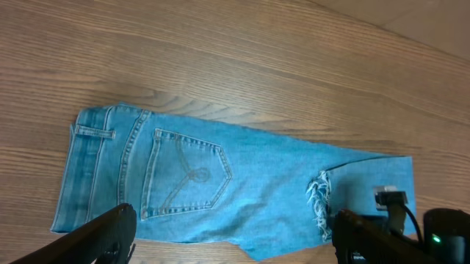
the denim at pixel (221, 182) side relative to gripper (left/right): left
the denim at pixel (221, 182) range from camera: 44 cm
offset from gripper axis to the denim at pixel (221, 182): 3 cm left / 20 cm down
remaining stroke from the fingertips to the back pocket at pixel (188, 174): 27 cm
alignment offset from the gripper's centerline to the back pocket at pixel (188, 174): 8 cm left / 18 cm down
